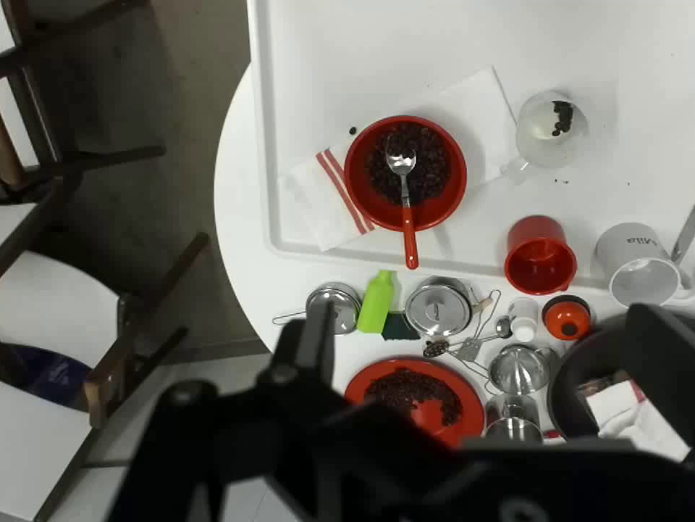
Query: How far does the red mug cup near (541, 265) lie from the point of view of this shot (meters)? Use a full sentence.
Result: From the lens, the red mug cup near (541, 265) is about 0.762 meters away.
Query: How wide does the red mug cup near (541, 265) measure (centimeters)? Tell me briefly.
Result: The red mug cup near (541, 265) measures 9.0 centimeters across.
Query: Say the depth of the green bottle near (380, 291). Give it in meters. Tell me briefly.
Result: The depth of the green bottle near (380, 291) is 0.855 meters.
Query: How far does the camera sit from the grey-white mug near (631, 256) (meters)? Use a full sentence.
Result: The grey-white mug near (631, 256) has a depth from the camera of 0.680 meters.
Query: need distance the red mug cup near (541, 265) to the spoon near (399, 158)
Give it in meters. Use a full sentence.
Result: The vector from the red mug cup near (541, 265) to the spoon near (399, 158) has a length of 0.254 meters.
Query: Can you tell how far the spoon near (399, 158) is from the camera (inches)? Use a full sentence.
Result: The estimated depth of the spoon near (399, 158) from the camera is 29.2 inches.
